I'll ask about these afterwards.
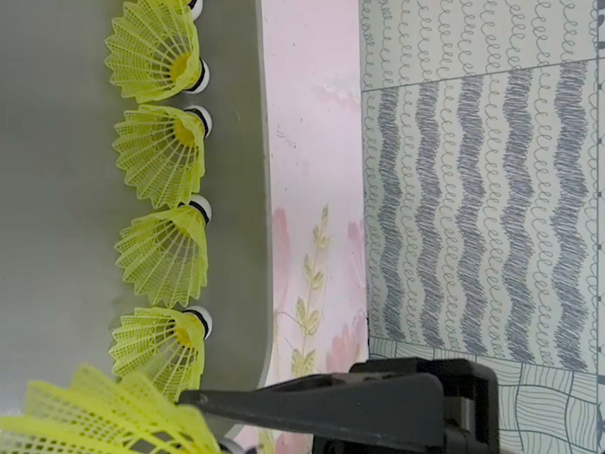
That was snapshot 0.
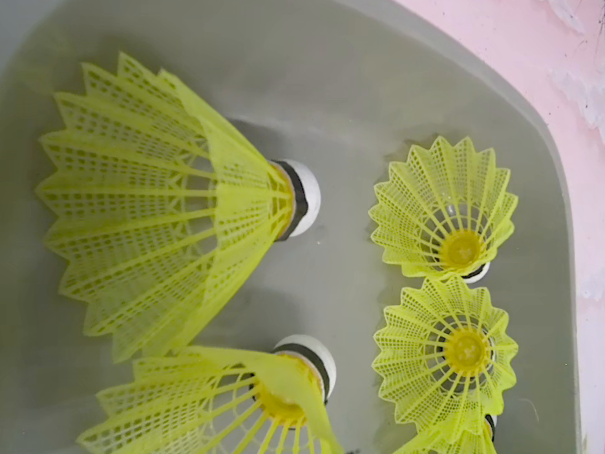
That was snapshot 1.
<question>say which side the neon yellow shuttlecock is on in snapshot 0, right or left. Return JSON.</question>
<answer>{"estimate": "left"}</answer>
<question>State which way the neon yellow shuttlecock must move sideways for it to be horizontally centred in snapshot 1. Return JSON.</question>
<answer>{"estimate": "left"}</answer>
